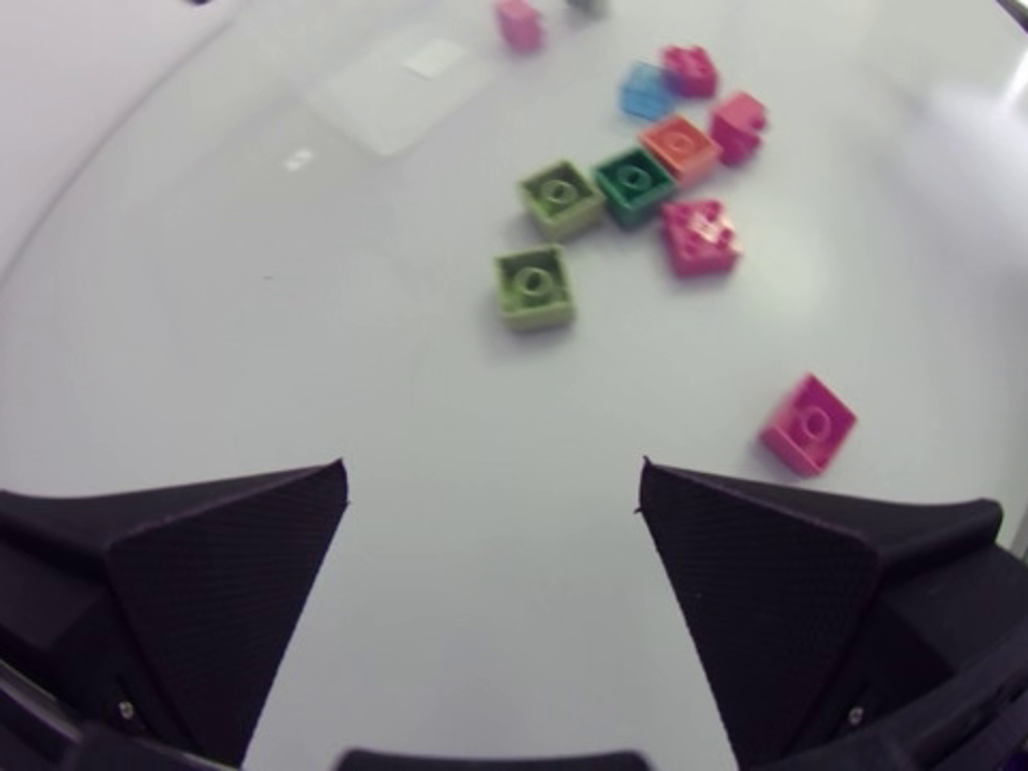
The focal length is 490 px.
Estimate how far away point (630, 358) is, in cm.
21.5
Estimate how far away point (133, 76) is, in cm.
42.0
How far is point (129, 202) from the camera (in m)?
0.361
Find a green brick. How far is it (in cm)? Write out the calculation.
Pixel: (534, 277)
Edges: (526, 251), (540, 327)
Apparent size = sqrt((540 - 526)**2 + (327 - 251)**2) = 77 px
Physical size ~ 3.6 cm
Depth = focal length * physical size / apparent size = 490 * 3.6 / 77 = 22.9 cm
